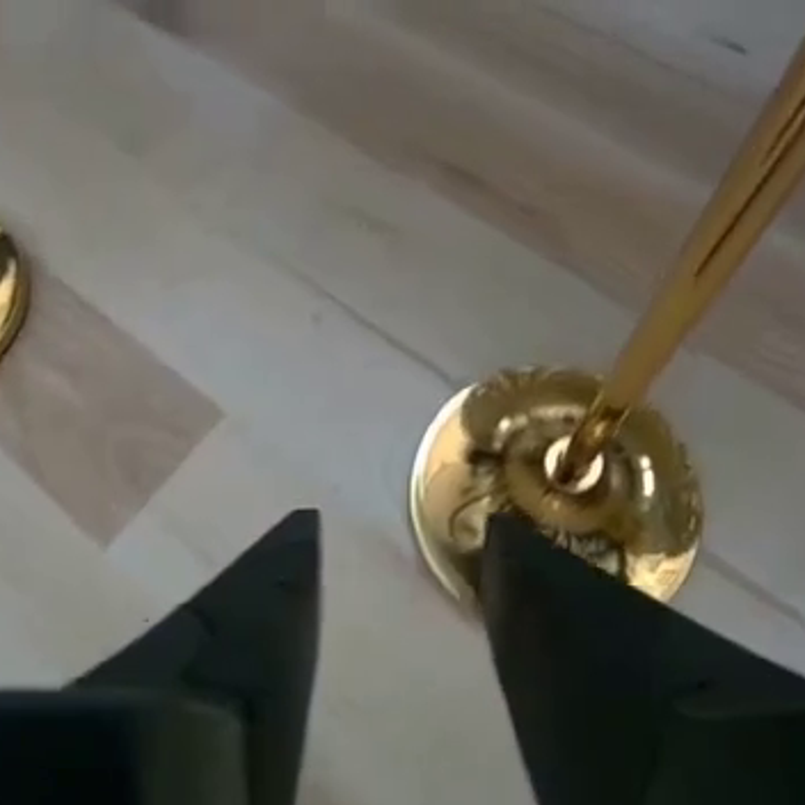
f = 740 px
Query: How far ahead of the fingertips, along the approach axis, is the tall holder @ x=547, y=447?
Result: 6.2 centimeters
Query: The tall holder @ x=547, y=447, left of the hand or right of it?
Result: Right
